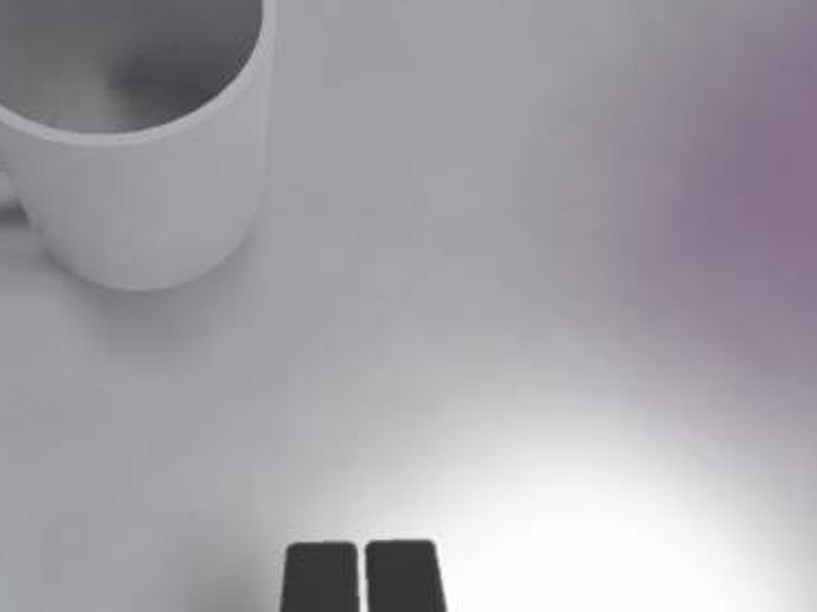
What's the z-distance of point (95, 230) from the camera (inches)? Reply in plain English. Roughly 9.0 inches from the viewpoint.
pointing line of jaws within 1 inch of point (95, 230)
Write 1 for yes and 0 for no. 0
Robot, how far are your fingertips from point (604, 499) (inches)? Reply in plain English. That's about 6.8 inches.
